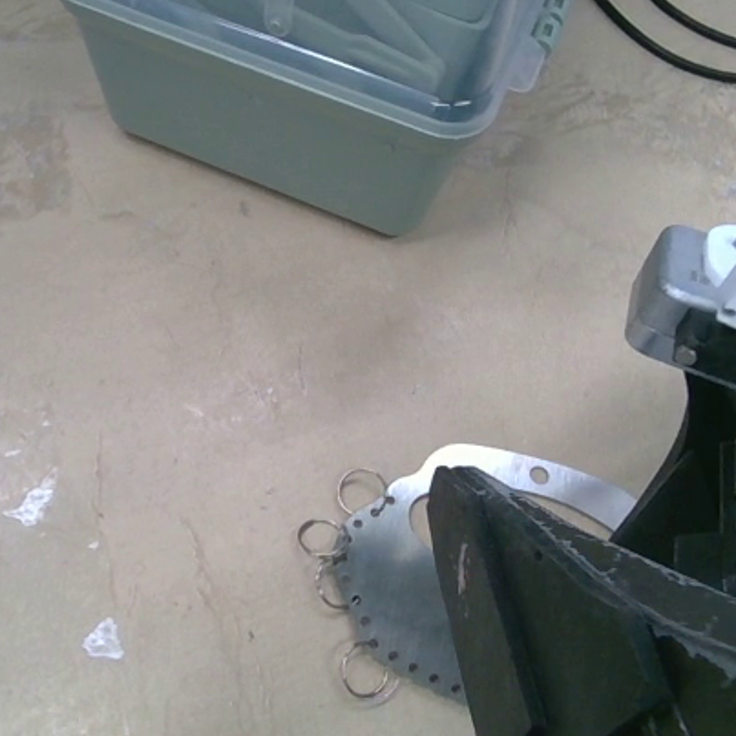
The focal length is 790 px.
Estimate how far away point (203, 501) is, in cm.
36.5
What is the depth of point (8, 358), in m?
0.39
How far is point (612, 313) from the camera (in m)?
0.41
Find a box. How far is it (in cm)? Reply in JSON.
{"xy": [315, 37], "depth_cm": 32.1}
